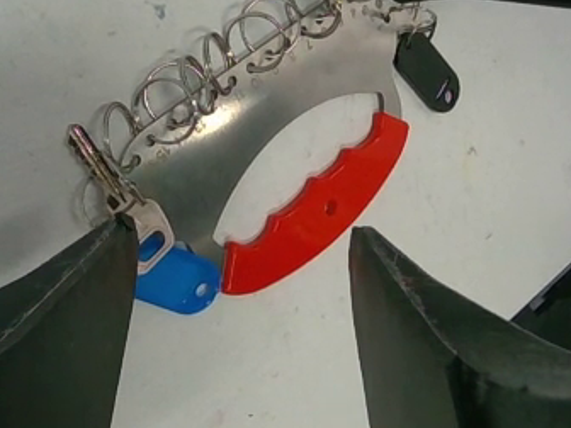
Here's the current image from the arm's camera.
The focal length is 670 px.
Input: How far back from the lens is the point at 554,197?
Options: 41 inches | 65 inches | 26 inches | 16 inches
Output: 16 inches
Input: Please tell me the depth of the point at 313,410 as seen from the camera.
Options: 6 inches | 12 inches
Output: 12 inches
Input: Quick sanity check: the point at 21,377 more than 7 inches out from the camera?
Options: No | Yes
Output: No
